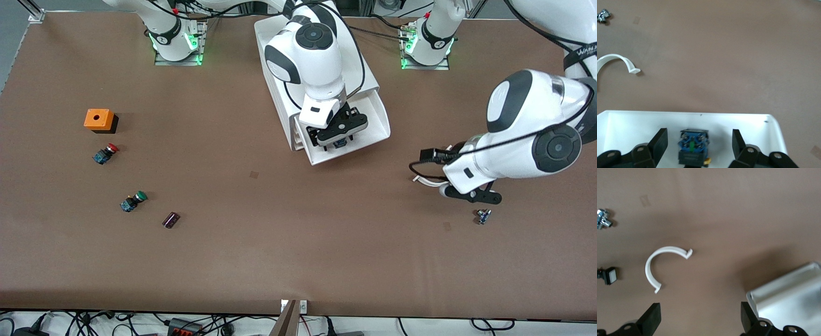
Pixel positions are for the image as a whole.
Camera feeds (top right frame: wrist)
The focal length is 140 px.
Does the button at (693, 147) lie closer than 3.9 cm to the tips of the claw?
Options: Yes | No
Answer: Yes
